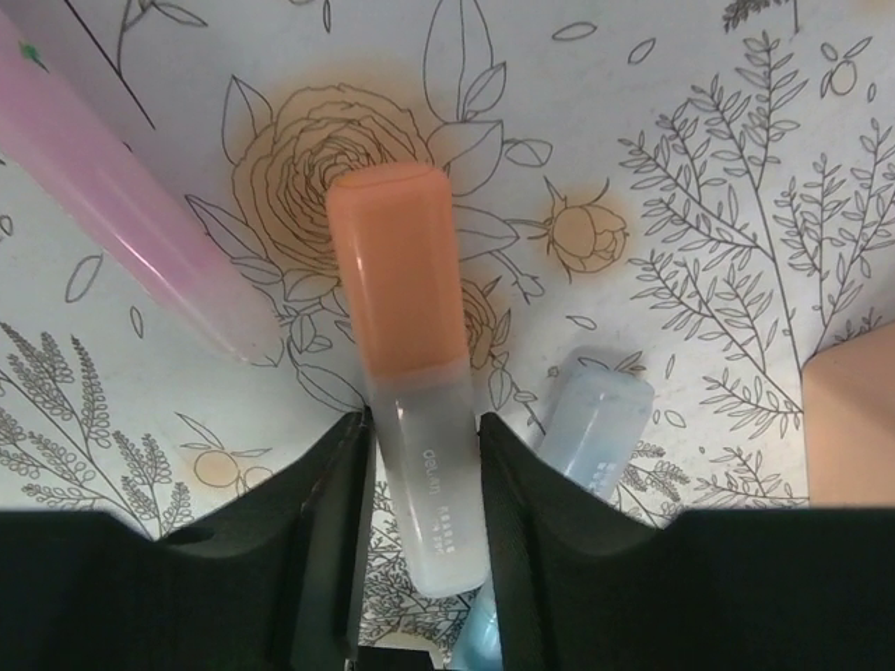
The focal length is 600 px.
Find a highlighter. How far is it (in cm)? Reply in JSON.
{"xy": [390, 215], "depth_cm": 11.1}
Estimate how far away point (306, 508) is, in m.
0.084
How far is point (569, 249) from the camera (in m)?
0.139
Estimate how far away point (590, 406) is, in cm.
14.4
